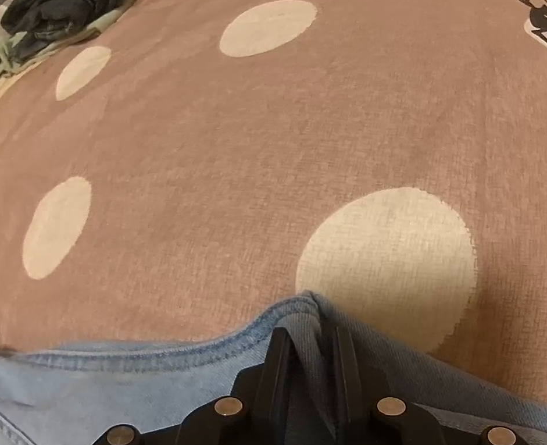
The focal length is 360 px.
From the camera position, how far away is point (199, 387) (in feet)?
0.396

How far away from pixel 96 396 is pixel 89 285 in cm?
5.9

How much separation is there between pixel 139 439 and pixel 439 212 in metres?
0.123

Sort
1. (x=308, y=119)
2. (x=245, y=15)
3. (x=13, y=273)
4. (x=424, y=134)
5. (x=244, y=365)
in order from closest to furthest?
(x=244, y=365)
(x=424, y=134)
(x=308, y=119)
(x=13, y=273)
(x=245, y=15)

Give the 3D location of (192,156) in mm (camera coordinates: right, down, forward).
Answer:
(-43, -35, 183)

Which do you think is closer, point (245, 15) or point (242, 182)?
point (242, 182)

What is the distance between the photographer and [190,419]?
0.228 feet

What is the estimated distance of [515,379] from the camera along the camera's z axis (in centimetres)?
9.1

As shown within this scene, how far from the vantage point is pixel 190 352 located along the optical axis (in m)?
0.129

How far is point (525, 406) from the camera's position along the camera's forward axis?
0.084m

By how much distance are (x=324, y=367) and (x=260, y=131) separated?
0.380 feet

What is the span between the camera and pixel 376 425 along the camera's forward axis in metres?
0.067

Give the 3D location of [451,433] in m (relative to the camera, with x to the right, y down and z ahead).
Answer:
(0.039, 0.047, 0.063)

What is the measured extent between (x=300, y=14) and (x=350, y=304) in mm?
199

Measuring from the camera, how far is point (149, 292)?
15.3 cm

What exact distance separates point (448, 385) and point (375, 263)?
0.167ft

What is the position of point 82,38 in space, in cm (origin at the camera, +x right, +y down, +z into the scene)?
(-23.2, -21.9, 34.4)

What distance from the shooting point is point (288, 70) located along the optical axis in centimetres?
19.1

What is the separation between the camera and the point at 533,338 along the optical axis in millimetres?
95

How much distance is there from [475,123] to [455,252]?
0.065 meters

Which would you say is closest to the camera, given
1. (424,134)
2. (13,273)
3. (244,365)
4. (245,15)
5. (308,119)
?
(244,365)

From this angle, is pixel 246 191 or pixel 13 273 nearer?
pixel 246 191

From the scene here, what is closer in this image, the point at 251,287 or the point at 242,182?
the point at 251,287
